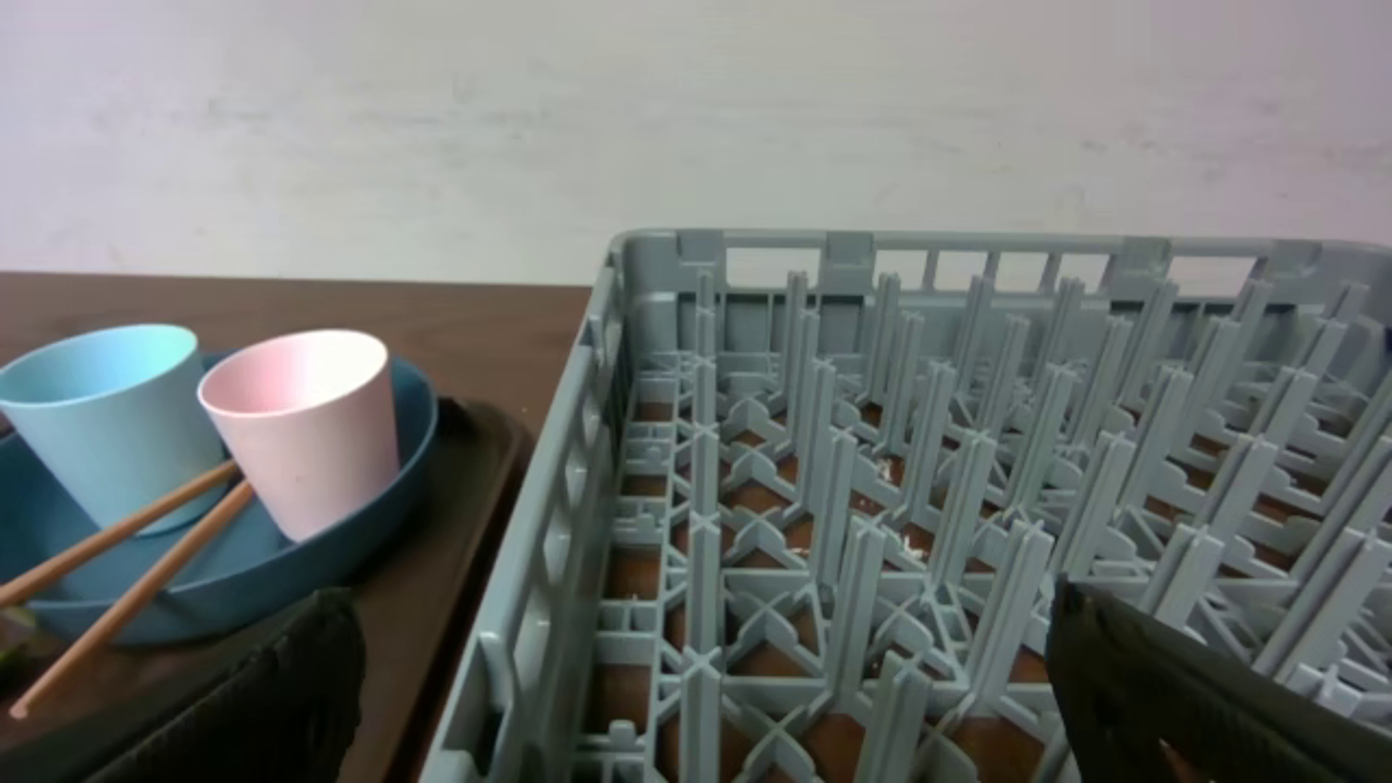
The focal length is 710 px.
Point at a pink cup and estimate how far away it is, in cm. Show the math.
Location: (307, 477)
Opposite edges: (240, 464), (390, 377)
Size in the image = √((390 - 240)² + (464 - 377)²) = 173 px
Real size ≈ 7.0 cm
Depth = focal length × real size / size in the image = 710 × 7.0 / 173 = 28.7 cm
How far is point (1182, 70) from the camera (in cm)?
50.3
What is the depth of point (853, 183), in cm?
55.6
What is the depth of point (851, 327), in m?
0.45
